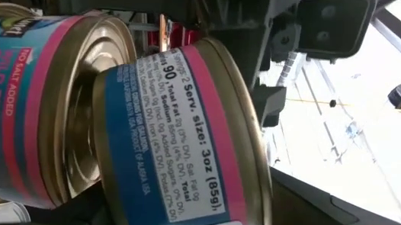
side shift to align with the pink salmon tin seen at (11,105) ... left by 5.7 cm
